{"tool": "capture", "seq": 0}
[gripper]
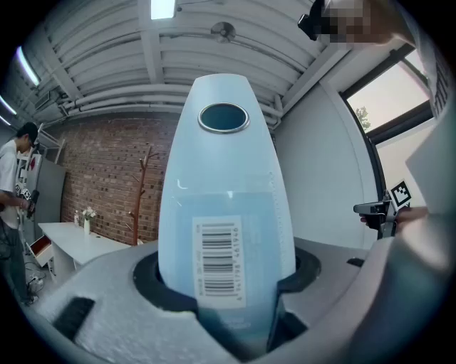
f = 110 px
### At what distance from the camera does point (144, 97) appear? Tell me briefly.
About 970 millimetres from the camera.

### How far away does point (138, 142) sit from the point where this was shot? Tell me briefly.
Point (138, 142) sits about 1132 millimetres away.

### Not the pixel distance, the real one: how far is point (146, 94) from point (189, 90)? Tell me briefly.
Roughly 693 millimetres.

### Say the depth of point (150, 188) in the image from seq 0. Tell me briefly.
Around 1085 millimetres.

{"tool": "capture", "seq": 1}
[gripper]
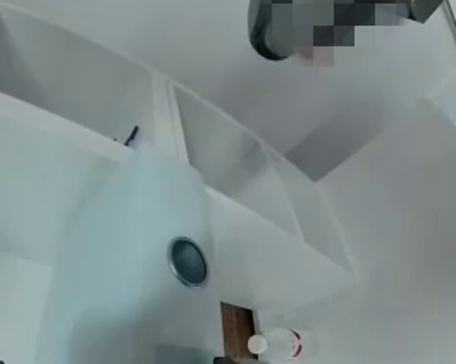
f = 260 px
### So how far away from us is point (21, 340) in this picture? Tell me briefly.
The camera is 207 millimetres from point (21, 340).

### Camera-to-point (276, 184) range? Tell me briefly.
It's about 558 millimetres away.

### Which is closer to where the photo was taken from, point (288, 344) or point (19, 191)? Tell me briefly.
Point (19, 191) sits closer.

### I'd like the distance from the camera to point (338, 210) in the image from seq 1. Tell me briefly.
Depth: 776 millimetres.

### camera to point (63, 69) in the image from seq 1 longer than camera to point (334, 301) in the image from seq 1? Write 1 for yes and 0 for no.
0

